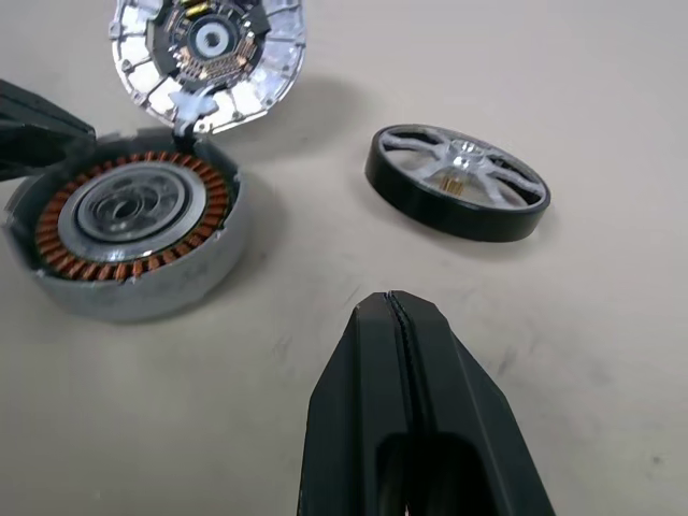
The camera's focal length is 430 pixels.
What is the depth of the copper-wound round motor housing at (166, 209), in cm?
16.3
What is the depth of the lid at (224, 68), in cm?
20.0
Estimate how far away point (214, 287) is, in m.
0.18
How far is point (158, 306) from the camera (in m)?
0.16
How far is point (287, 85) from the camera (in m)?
0.20
